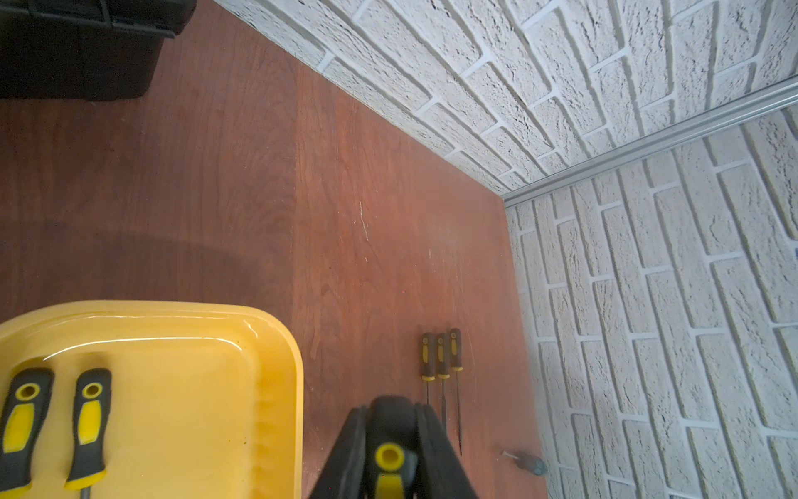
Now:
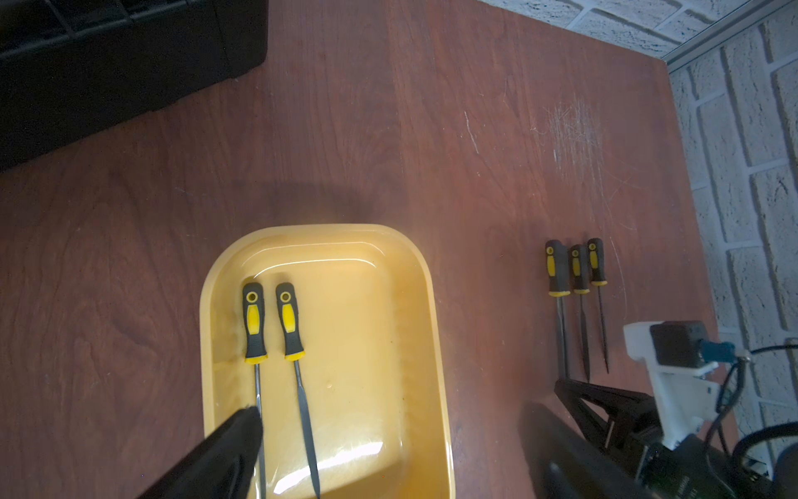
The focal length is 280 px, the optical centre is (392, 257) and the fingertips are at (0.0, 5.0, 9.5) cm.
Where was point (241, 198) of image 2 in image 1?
[55, 245]
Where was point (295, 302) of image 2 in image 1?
[109, 396]
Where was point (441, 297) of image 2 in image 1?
[313, 384]
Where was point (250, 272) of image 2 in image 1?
[39, 352]
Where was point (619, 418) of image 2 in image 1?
out of view
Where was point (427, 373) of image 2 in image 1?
[282, 488]
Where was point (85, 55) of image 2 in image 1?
out of view
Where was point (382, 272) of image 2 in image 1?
[248, 356]
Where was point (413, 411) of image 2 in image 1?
out of view
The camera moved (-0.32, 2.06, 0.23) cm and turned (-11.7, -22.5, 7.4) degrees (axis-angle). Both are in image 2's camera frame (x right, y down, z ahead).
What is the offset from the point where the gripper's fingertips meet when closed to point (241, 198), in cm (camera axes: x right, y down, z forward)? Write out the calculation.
Same point in image 1: (55, 245)
Lens distortion: small, but non-square pixels can throw off triangulation
Depth ~ 25.3 cm
Right of the camera ~ -13.7 cm
Down from the camera ~ -5.0 cm
Offset = (right, down, depth) - fingertips = (-13.7, -5.0, 25.3) - (0.0, 5.0, 9.5) = (-13.7, -10.0, 15.8) cm
Would closing now pinch that exact spot? no
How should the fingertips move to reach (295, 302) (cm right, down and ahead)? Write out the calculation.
Same point in image 1: (109, 396)
Lens distortion: small, but non-square pixels can throw off triangulation
Depth ~ 24.6 cm
Right of the camera ~ -8.5 cm
Down from the camera ~ 3.7 cm
Offset = (right, down, depth) - fingertips = (-8.5, 3.7, 24.6) - (0.0, 5.0, 9.5) = (-8.5, -1.3, 15.1) cm
Would closing now pinch that exact spot? no
